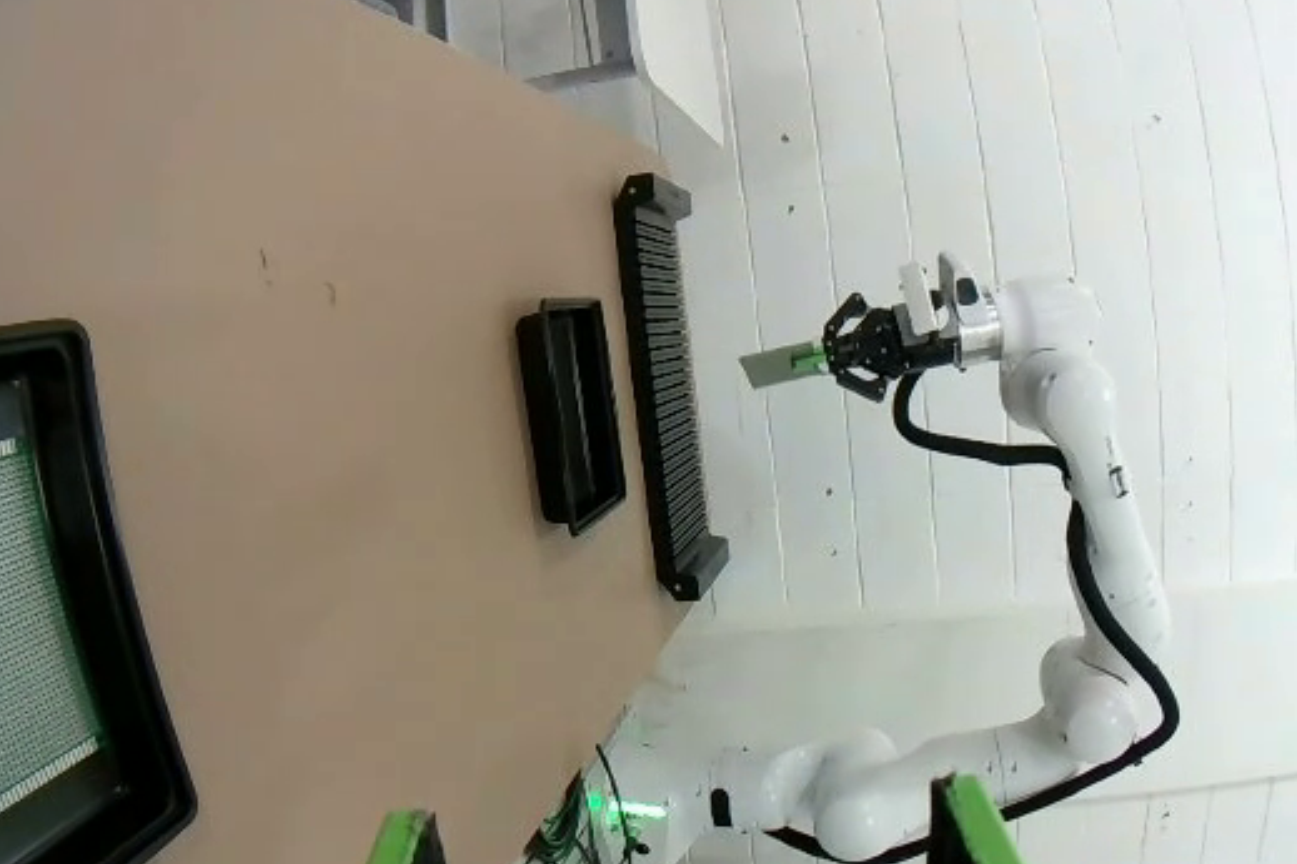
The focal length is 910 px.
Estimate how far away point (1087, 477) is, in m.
0.90
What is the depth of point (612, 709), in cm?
85.1
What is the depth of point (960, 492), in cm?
207.5
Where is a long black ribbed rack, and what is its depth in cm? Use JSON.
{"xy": [652, 206], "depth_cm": 95.6}
